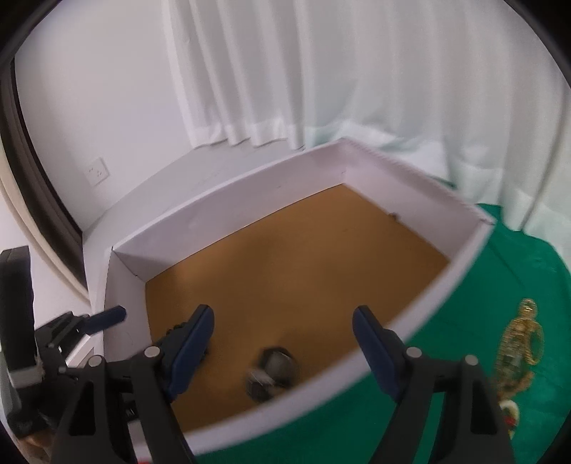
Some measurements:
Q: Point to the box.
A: x=315, y=273
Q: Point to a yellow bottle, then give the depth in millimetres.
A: No yellow bottle in view, so I can't say.
